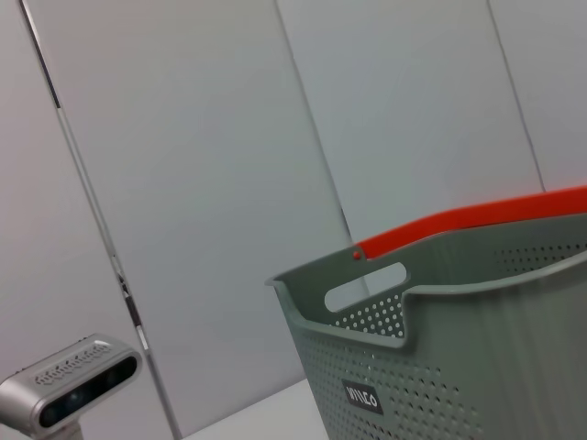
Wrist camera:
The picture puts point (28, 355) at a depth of 746mm.
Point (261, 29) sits 885mm from the camera.
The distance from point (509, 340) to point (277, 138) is 643mm.
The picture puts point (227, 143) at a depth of 856mm.
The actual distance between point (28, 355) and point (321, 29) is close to 610mm.
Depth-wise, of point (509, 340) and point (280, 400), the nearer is point (509, 340).
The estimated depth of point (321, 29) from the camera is 821mm.
